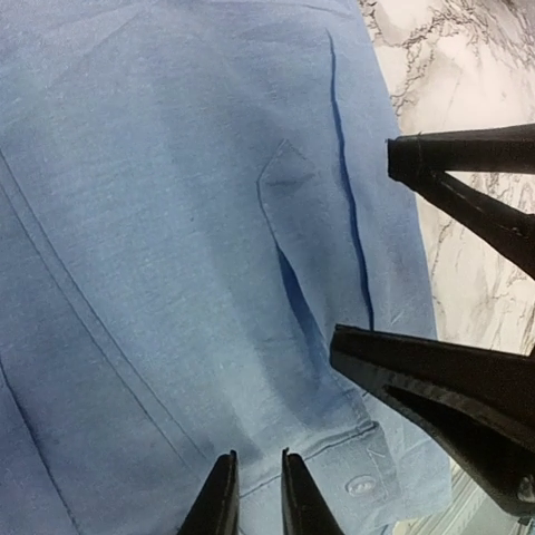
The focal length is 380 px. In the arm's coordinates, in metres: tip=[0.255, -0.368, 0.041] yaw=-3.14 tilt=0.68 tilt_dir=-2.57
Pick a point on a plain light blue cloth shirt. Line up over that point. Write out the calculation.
Plain light blue cloth shirt: pixel (146, 203)
Where the gripper would land: (218, 436)
Offset right in the picture ≈ -0.020 m
Offset up in the picture ≈ 0.072 m
Picture right, in the arm's axes = (cos(yaw), sin(yaw)) = (cos(-3.14), sin(-3.14)) = (-1.000, -0.002)
Picture up, in the arm's axes = (-sin(yaw), cos(yaw)) = (0.002, -1.000)
Move = offset right × picture right + offset up × picture up = -0.020 × (-1.000, -0.002) + 0.072 × (0.002, -1.000) = (0.020, -0.072) m
Target = tip + move = (0.255, -0.368) + (0.020, -0.072) = (0.275, -0.440) m
Length of the move = √(0.020² + (-0.072)²) = 0.075 m
Lined up before the move (within 0.02 m)? 0.075 ≥ 0.02, so no
